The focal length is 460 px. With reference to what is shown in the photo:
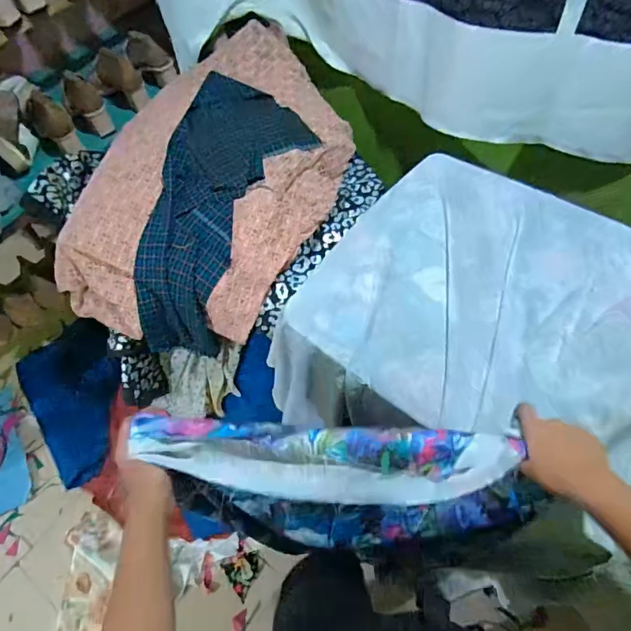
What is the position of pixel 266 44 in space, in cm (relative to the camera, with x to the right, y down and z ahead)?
(-11.9, -65.0, 111.1)

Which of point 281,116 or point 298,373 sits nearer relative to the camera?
point 298,373

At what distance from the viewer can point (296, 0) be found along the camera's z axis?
46.51 inches

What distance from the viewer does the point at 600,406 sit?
59.9 centimetres

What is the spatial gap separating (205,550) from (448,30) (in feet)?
4.477

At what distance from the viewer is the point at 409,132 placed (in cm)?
134.0

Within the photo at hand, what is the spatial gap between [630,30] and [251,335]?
33.90 inches

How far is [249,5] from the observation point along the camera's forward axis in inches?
47.29

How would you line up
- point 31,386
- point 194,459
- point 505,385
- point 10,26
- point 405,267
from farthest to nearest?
point 31,386 > point 10,26 > point 405,267 > point 505,385 > point 194,459

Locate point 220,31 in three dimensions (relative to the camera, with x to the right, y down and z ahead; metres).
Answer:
(-0.261, -0.776, 1.264)

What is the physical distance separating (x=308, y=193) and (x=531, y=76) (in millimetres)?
542

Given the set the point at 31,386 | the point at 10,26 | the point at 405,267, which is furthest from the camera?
the point at 31,386

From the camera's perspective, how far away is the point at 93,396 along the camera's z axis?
151.1 centimetres

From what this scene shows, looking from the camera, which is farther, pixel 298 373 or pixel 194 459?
pixel 298 373

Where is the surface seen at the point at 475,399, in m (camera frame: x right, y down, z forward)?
(0.211, 0.111, 0.609)

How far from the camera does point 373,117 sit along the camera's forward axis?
4.441 ft

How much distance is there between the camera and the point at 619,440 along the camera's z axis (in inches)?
22.81

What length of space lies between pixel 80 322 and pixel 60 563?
748mm

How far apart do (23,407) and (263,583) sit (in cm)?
92.1

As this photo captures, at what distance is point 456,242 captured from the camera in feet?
2.484

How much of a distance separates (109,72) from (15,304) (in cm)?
76.1

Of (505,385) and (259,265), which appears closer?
(505,385)

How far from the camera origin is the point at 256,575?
1.168 metres
